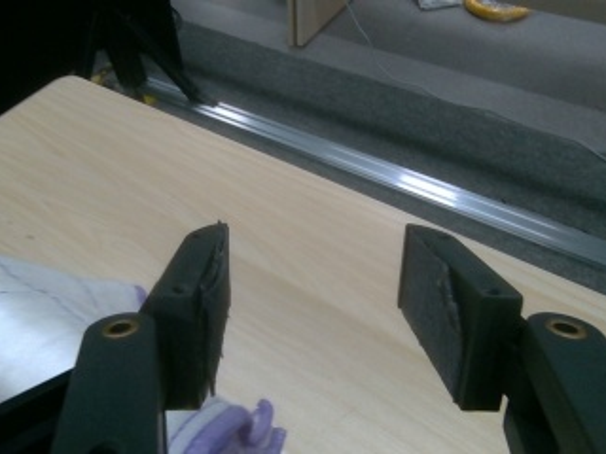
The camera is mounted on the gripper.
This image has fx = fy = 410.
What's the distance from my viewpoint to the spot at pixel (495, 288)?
About 2.8in
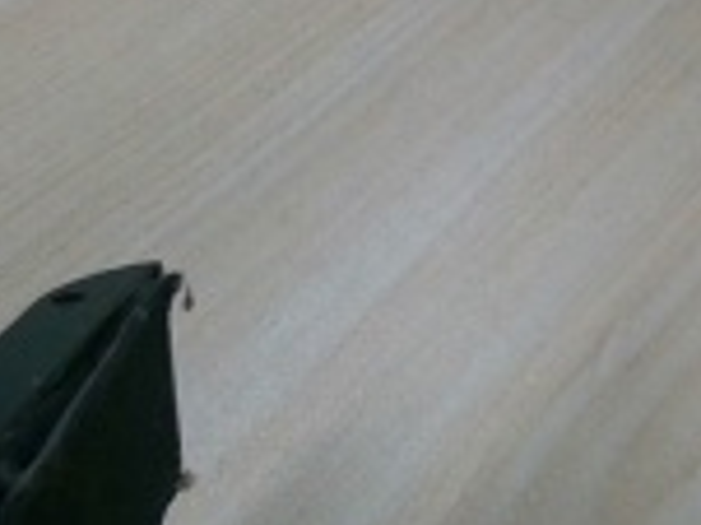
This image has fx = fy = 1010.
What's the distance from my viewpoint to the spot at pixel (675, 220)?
About 6.1in
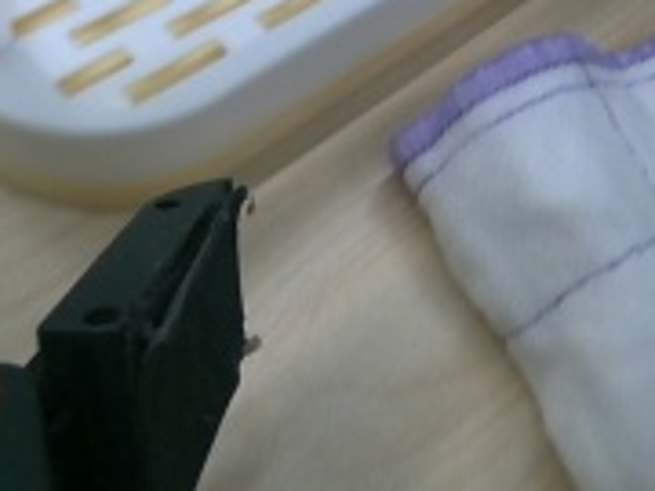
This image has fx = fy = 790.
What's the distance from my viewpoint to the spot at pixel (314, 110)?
About 6.4in
